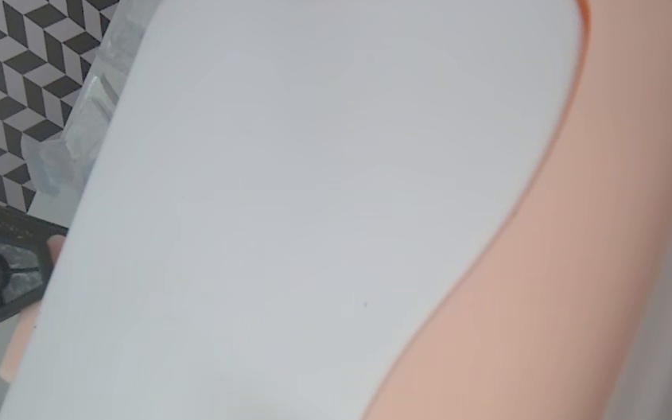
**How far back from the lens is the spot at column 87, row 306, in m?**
0.133 metres.

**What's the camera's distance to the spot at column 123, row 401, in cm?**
10.9 centimetres.

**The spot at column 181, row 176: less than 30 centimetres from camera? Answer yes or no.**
Yes.

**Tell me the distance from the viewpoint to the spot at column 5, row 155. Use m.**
0.567 metres.

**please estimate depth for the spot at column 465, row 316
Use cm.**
7.6 centimetres.

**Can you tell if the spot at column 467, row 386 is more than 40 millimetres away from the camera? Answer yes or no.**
Yes.

